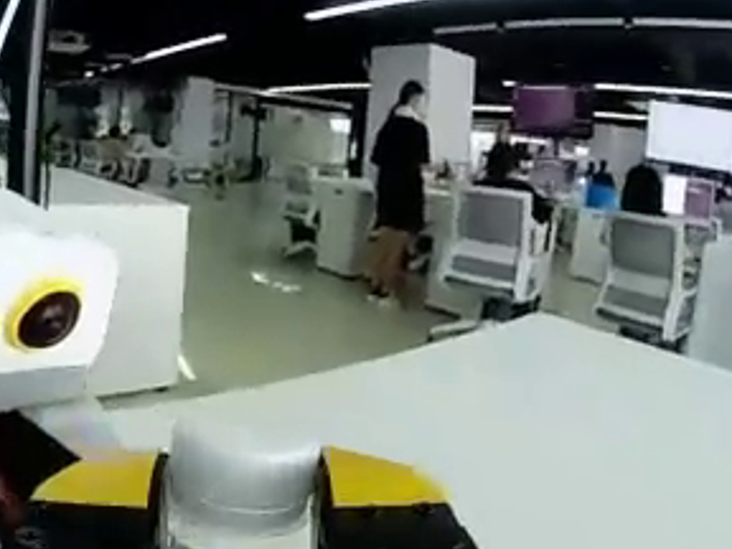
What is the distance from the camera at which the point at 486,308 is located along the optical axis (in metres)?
3.047

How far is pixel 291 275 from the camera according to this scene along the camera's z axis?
4064mm

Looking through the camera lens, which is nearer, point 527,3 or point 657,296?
point 657,296

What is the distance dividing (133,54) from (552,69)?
434.9cm

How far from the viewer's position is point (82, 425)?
16.5 cm

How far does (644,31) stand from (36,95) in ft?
19.117

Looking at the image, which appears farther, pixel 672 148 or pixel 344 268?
pixel 344 268

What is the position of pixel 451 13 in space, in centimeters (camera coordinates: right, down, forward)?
(99.7, -262.5, 505.6)

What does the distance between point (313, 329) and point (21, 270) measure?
2.908 meters

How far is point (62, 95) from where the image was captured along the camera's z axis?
4255 mm

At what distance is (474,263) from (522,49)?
11.945ft

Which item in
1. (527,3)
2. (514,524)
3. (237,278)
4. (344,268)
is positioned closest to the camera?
(514,524)

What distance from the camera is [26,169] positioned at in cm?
41.7

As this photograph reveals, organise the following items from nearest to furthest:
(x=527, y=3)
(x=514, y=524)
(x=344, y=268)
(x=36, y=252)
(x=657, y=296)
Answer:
(x=36, y=252) < (x=514, y=524) < (x=657, y=296) < (x=344, y=268) < (x=527, y=3)

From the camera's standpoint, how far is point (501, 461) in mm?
447

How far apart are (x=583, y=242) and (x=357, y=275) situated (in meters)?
2.155

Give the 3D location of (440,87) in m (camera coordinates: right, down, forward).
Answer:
(0.767, -1.731, 4.857)

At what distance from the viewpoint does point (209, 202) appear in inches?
189.79

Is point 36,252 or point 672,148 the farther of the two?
point 672,148

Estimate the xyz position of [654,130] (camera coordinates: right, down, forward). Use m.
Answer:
(1.785, -0.780, 2.820)

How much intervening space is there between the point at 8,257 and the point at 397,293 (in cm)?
362.2

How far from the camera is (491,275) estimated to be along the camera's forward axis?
278.2 cm

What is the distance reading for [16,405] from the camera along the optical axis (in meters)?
0.140
